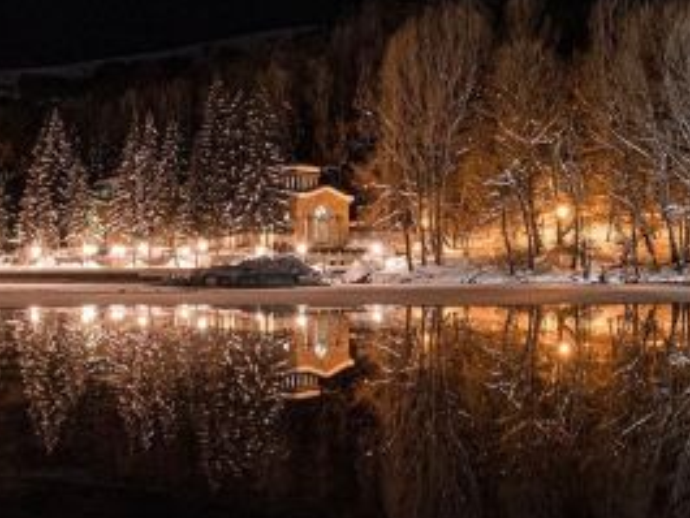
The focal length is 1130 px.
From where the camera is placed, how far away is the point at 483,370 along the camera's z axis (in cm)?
2181

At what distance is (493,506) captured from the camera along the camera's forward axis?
11433 mm

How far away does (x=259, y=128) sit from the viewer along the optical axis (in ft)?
255

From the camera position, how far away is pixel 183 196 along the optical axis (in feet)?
260

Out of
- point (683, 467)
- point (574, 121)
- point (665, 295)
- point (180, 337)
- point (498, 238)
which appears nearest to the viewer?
point (683, 467)

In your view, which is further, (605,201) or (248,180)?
(248,180)

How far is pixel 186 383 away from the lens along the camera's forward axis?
20.1 m

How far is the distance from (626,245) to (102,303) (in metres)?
28.0

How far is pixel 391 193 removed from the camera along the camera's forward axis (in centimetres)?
6270

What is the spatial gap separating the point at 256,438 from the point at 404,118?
47075 mm

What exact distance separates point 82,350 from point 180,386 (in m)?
7.04

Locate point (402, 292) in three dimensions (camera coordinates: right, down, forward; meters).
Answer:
(2.32, 1.35, 45.53)

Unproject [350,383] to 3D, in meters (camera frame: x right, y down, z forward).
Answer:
(0.11, 2.20, 20.14)

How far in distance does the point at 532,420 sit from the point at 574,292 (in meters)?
28.7

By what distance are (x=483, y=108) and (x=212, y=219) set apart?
77.5 ft

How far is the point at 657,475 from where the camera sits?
12533 mm

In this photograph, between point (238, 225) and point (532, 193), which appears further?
point (238, 225)

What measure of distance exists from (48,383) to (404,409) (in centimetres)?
704

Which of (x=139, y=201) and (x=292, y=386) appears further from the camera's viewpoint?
(x=139, y=201)

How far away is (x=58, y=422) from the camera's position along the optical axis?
16.7 m

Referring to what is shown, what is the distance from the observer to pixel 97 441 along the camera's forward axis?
15.3 metres

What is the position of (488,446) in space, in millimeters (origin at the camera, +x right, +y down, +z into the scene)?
(1821, 2370, 14377)

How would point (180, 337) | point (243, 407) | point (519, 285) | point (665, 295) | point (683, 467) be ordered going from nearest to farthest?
point (683, 467)
point (243, 407)
point (180, 337)
point (665, 295)
point (519, 285)
